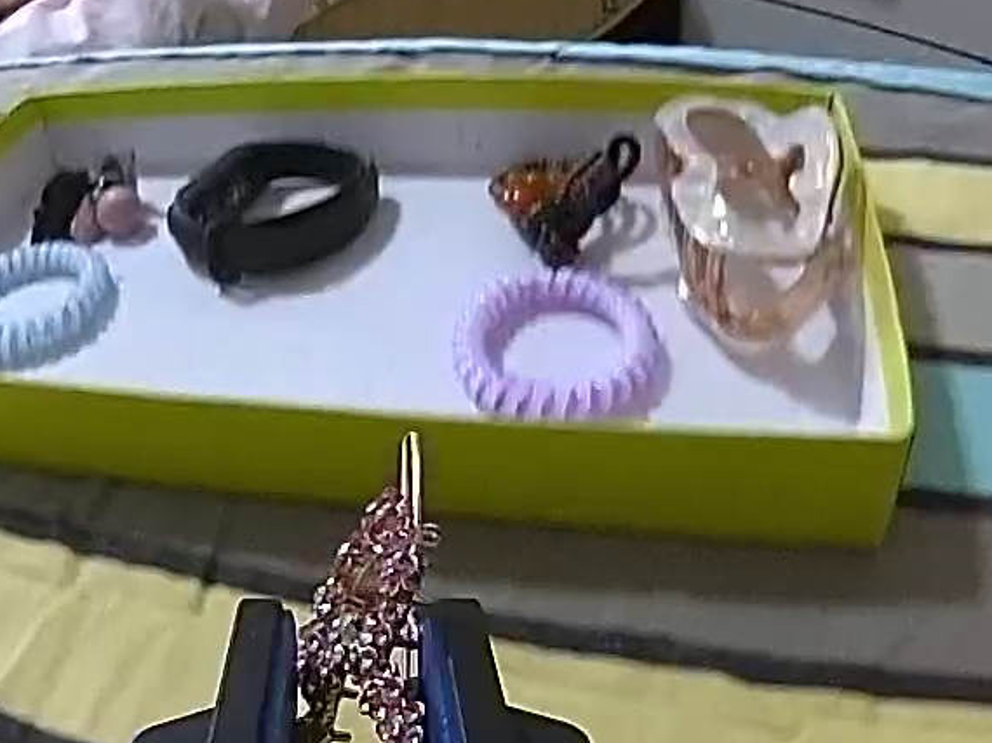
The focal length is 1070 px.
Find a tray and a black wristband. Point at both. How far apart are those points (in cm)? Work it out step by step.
Tray: pixel (253, 364), depth ≈ 27.9 cm
Black wristband: pixel (214, 223), depth ≈ 29.6 cm
Gap in the image plane ≈ 4.1 cm
Depth gap = 29.6 - 27.9 = 1.7 cm
Total distance = √(gap in the image plane² + depth gap²) = √(4.1² + 1.7²) = 4.4 cm
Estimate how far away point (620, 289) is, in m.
0.282
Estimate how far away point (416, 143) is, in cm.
34.0
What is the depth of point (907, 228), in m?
0.287
